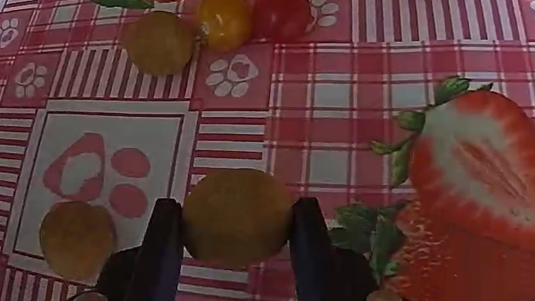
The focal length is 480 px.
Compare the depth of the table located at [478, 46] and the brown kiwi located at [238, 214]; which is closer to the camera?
brown kiwi
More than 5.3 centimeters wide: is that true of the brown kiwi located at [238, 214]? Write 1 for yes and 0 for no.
0
